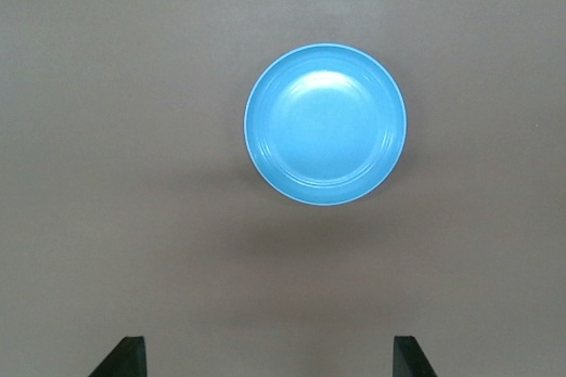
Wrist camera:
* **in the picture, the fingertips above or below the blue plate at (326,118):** Below
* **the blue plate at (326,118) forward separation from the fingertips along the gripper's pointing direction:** 14.7 inches
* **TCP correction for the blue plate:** Right 1.8 inches, then up 4.5 inches
